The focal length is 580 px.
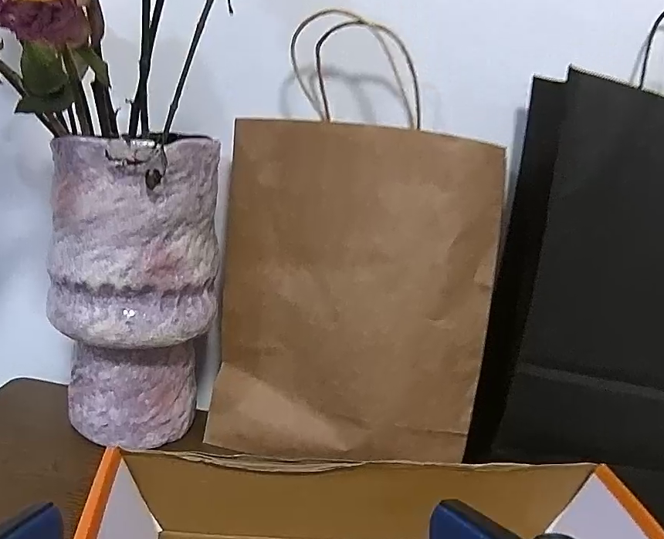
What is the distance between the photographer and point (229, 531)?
33.1 cm

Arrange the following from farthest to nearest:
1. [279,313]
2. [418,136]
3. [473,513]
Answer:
[279,313] > [418,136] > [473,513]

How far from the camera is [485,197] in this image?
41.0 cm

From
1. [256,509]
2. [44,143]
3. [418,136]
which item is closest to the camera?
[256,509]

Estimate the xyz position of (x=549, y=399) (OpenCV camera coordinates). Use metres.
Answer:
(0.154, 0.084, 0.375)

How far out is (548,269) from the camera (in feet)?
1.186

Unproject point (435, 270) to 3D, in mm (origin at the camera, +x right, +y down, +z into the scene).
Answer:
(75, -1, 412)

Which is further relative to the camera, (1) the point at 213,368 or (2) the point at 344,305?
(1) the point at 213,368

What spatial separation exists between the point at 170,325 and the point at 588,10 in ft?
1.396

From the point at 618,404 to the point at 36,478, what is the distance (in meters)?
0.428

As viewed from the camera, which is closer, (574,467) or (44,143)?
(574,467)

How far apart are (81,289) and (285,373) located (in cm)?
16.8

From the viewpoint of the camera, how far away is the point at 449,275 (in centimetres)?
41.3

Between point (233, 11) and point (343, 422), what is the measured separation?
13.59 inches

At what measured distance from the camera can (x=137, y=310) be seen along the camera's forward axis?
0.380m

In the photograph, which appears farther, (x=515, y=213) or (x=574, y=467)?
(x=515, y=213)

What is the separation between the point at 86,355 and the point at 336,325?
19.1 cm

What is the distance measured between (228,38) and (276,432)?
326 millimetres

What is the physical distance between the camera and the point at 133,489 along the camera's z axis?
0.995 feet

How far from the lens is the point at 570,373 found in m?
0.371

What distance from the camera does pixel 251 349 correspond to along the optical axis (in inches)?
17.75

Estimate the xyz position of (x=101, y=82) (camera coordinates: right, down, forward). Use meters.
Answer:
(-0.151, -0.133, 0.358)

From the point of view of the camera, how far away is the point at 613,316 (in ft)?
1.187
